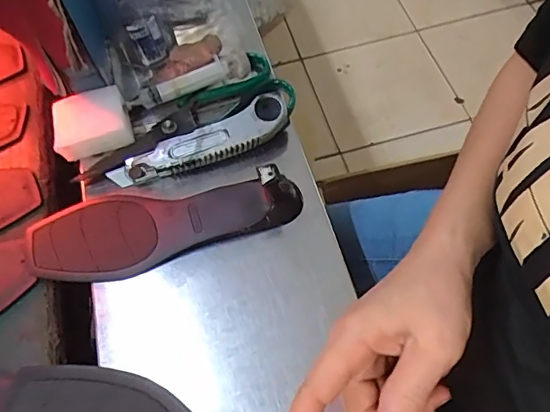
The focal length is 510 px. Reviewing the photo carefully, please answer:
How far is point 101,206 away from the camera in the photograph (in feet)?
1.442

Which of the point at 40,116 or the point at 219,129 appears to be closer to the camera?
the point at 219,129

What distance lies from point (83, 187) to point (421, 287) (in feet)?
1.030

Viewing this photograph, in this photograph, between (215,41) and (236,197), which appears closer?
(236,197)

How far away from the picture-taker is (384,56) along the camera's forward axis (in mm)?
1715

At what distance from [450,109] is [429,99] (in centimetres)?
7.2

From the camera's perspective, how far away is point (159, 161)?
1.452ft

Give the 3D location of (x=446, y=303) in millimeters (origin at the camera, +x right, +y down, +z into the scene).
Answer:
(94, 54, 276)

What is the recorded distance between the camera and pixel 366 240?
1.680 ft

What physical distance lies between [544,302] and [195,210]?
0.270 m

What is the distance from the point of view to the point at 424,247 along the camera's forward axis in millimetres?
307

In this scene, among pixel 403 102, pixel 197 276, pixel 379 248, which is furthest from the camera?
pixel 403 102

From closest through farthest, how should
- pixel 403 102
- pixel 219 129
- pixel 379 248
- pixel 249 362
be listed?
pixel 249 362 → pixel 219 129 → pixel 379 248 → pixel 403 102

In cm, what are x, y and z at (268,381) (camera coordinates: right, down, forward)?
(-0.4, 12.3, 35.4)

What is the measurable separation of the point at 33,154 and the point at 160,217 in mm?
173

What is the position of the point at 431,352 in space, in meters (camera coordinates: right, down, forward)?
(0.084, 0.079, 0.269)

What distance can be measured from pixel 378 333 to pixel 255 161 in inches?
9.25

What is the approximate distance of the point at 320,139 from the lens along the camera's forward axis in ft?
4.890

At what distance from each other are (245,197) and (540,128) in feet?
0.778

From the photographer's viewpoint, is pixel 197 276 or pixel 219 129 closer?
pixel 197 276

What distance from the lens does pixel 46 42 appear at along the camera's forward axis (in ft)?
1.407

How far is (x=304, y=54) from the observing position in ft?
5.536

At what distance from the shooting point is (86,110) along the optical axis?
0.463 meters
